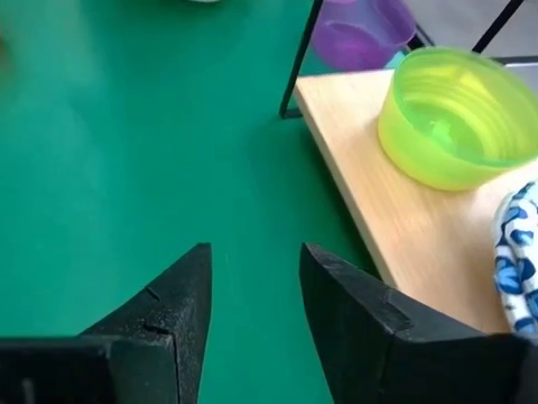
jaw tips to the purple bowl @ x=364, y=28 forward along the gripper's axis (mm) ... 383
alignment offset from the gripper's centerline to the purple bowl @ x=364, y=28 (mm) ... right 141, up 97
